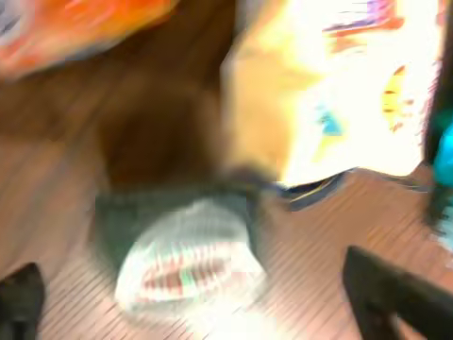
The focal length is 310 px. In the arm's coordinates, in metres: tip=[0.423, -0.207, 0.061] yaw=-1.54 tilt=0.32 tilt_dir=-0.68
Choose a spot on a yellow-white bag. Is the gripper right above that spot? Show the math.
Yellow-white bag: at (337, 85)
Where the gripper would land: (167, 241)
Error right in the picture ≈ 0.067 m
Error up in the picture ≈ 0.062 m
Picture right, in the arm's axes = (cos(yaw), sin(yaw)) = (cos(-1.54), sin(-1.54)) = (0.031, -1.000)
Picture up, in the arm's axes = (-sin(yaw), cos(yaw)) = (1.000, 0.031)
Move = error right × picture right + error up × picture up = 0.067 × (0.031, -1.000) + 0.062 × (1.000, 0.031) = (0.064, -0.065) m
Goal = tip + move = (0.423, -0.207) + (0.064, -0.065) = (0.487, -0.272) m
Distance to move = √(0.064² + (-0.065)²) = 0.091 m
Lined up (within 0.02 m)? 0.091 ≥ 0.02, so no
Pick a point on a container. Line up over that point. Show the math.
Container: at (186, 264)
Where the gripper would land: (167, 241)
Error right in the picture ≈ 0.008 m
Error up in the picture ≈ -0.010 m
Picture right, in the arm's axes = (cos(yaw), sin(yaw)) = (cos(-1.54), sin(-1.54)) = (0.031, -1.000)
Picture up, in the arm's axes = (-sin(yaw), cos(yaw)) = (1.000, 0.031)
Move = error right × picture right + error up × picture up = 0.008 × (0.031, -1.000) + (-0.010) × (1.000, 0.031) = (-0.010, -0.008) m
Goal = tip + move = (0.423, -0.207) + (-0.010, -0.008) = (0.413, -0.215) m
Distance to move = √((-0.010)² + (-0.008)²) = 0.013 m
Lined up before the move (within 0.02 m)? 0.013 < 0.02, so yes
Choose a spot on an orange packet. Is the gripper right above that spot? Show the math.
Orange packet: at (63, 27)
Where the gripper would land: (167, 241)
Error right in the picture ≈ -0.035 m
Error up in the picture ≈ 0.082 m
Picture right, in the arm's axes = (cos(yaw), sin(yaw)) = (cos(-1.54), sin(-1.54)) = (0.031, -1.000)
Picture up, in the arm's axes = (-sin(yaw), cos(yaw)) = (1.000, 0.031)
Move = error right × picture right + error up × picture up = -0.035 × (0.031, -1.000) + 0.082 × (1.000, 0.031) = (0.081, 0.038) m
Goal = tip + move = (0.423, -0.207) + (0.081, 0.038) = (0.504, -0.169) m
Distance to move = √(0.081² + 0.038²) = 0.089 m
Lined up (within 0.02 m)? 0.089 ≥ 0.02, so no
